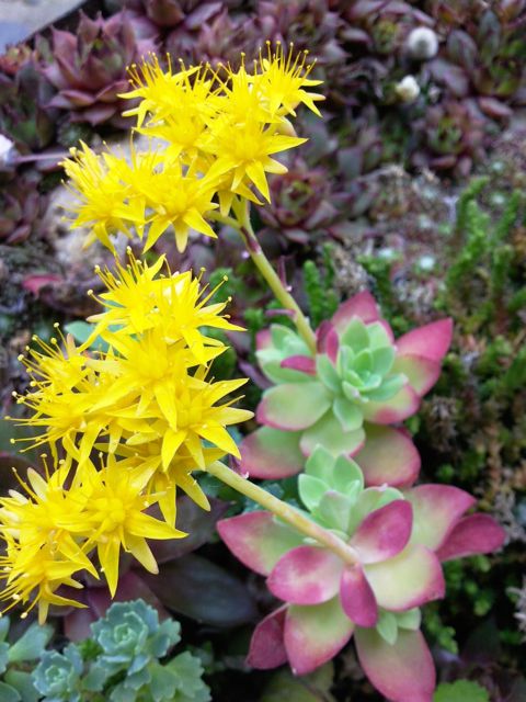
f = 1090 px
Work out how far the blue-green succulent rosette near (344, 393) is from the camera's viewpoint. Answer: From the look of it, the blue-green succulent rosette near (344, 393) is 24.4 centimeters from the camera.
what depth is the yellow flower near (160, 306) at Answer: In camera coordinates, the yellow flower near (160, 306) has a depth of 18.3 centimeters.
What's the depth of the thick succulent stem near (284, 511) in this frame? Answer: The distance from the camera to the thick succulent stem near (284, 511) comes out to 19.6 centimeters.
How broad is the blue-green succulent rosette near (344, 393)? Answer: Measured across, the blue-green succulent rosette near (344, 393) comes to 4.5 centimeters.
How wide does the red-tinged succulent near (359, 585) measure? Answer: Edge to edge, the red-tinged succulent near (359, 585) spans 5.4 centimeters.
